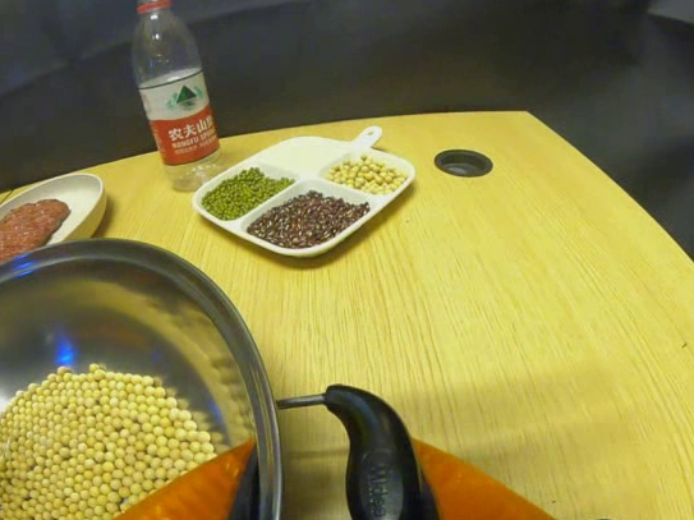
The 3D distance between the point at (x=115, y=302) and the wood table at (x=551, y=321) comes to 10 in.
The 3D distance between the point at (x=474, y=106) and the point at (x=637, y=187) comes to 11 in.
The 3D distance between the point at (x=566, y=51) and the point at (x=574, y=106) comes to 4 in.
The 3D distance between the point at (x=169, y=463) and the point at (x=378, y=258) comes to 7 in.
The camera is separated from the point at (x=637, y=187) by 19 in.
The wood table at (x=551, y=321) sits 8 in from the camera.
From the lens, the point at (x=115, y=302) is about 8 in away.
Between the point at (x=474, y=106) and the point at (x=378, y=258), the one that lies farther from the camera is the point at (x=474, y=106).
